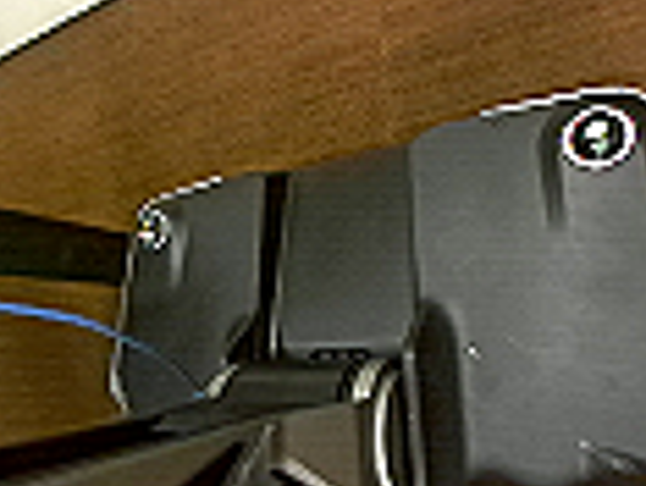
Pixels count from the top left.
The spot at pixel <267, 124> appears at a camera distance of 0.891 meters.
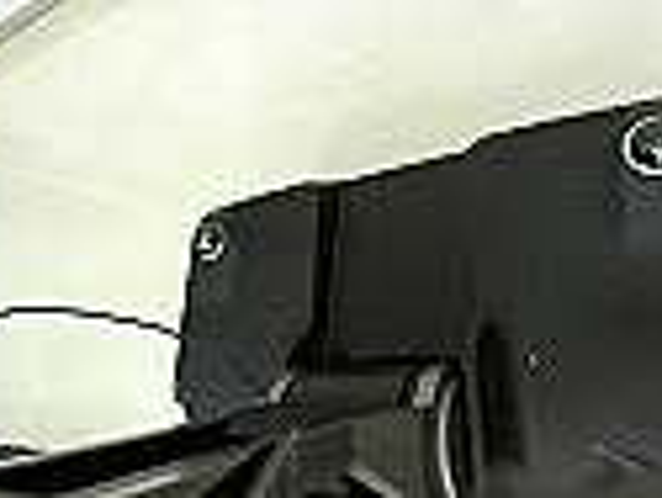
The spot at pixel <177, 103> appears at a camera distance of 1.214 meters.
